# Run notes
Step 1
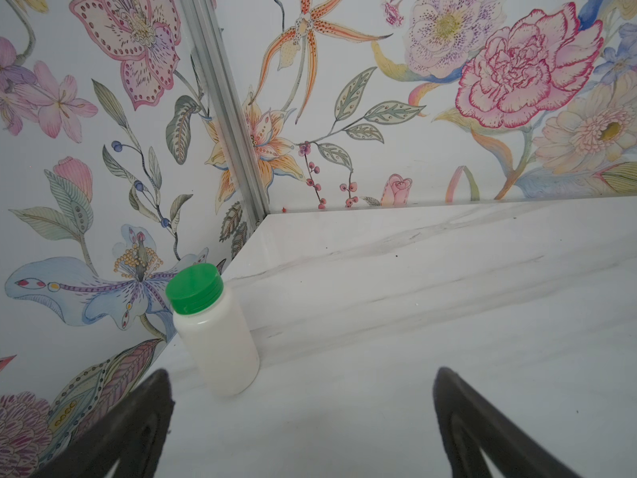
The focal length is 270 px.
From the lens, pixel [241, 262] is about 40.5 centimeters away.
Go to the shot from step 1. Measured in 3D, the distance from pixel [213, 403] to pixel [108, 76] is 34.6 centimeters.
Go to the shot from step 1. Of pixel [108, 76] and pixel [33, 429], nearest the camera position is pixel [33, 429].
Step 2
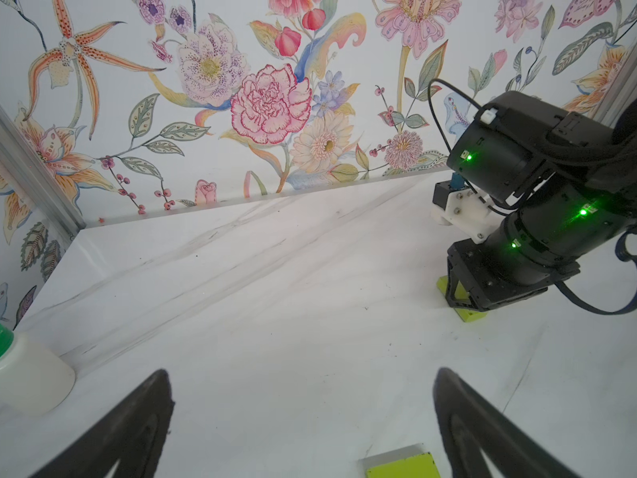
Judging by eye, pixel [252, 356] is 32.6 centimeters from the camera.
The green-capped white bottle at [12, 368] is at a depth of 23.9 centimeters.
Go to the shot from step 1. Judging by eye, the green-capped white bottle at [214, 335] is 20.0 centimeters from the camera.
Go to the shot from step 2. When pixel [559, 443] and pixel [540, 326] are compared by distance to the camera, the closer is pixel [559, 443].
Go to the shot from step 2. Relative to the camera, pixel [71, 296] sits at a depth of 39.2 centimeters.
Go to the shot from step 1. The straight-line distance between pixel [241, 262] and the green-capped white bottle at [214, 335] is 21.1 centimeters.
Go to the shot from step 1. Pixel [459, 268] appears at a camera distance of 31.6 centimeters.
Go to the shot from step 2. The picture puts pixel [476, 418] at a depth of 7.6 centimeters.
